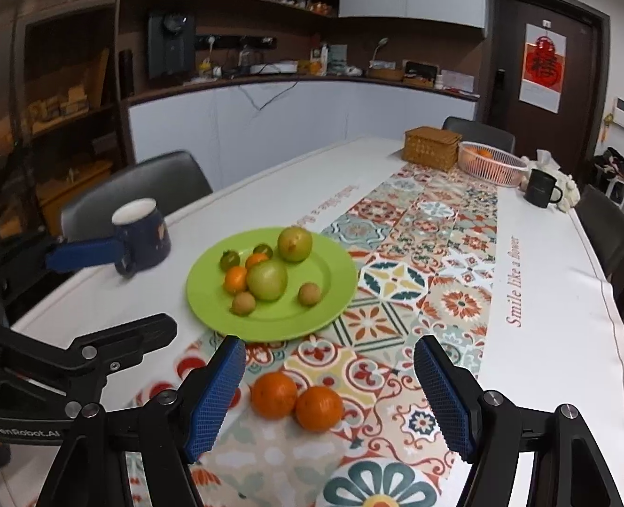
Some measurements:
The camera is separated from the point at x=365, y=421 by 23 centimeters.
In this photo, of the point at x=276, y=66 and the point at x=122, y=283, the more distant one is the point at x=276, y=66.
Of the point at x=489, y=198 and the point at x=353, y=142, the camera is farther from the point at x=353, y=142.
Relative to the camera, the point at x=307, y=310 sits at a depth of 33 centimeters.
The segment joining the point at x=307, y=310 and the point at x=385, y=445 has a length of 18 centimeters.
